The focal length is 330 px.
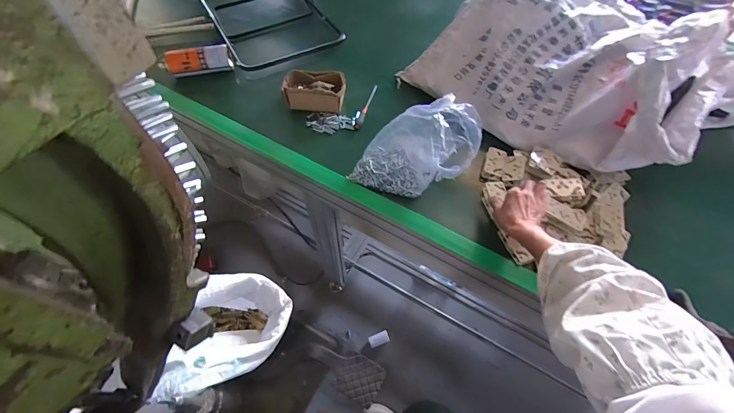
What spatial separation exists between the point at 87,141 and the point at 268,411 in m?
1.21

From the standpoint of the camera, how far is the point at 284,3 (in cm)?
112.2

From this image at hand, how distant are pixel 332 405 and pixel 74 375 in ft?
4.01

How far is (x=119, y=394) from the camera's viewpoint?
269 millimetres

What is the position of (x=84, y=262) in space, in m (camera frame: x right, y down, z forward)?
(-0.157, 0.031, 0.183)

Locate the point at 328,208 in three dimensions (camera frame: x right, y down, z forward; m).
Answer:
(-0.100, 0.006, 0.865)

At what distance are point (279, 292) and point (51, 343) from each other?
416mm

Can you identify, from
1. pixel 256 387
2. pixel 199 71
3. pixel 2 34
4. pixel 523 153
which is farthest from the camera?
pixel 256 387

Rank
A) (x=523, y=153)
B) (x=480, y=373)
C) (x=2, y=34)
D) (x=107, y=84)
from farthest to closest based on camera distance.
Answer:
(x=480, y=373)
(x=523, y=153)
(x=107, y=84)
(x=2, y=34)

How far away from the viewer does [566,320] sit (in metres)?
0.32

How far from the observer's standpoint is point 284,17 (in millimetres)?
1080

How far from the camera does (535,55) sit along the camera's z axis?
799 mm

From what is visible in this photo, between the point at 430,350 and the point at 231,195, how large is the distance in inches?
41.70

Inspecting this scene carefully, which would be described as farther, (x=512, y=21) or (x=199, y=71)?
(x=199, y=71)

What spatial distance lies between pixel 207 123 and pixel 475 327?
1169mm

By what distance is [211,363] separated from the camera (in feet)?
1.40

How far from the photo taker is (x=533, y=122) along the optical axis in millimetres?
776

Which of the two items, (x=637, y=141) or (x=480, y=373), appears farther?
(x=480, y=373)

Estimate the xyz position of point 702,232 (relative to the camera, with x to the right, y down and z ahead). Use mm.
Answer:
(870, 67, 855)

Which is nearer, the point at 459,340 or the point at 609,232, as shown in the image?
the point at 609,232

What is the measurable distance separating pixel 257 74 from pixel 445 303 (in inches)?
42.55

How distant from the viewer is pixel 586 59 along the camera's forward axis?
0.79m

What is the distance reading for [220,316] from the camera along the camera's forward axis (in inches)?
23.66
